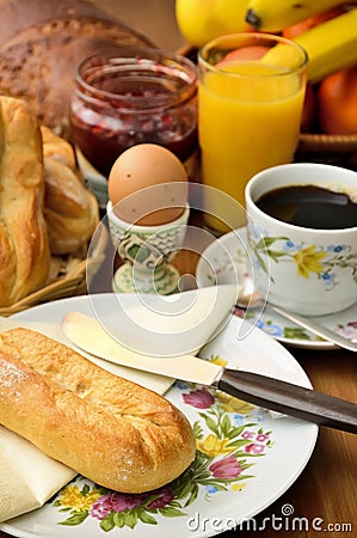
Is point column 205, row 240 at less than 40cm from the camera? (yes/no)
No.

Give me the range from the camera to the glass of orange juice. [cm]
82.5

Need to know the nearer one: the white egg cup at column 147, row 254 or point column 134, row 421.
point column 134, row 421

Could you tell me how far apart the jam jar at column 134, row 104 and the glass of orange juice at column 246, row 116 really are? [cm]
7.2

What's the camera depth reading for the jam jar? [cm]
84.4

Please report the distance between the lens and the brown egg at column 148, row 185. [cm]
76.9

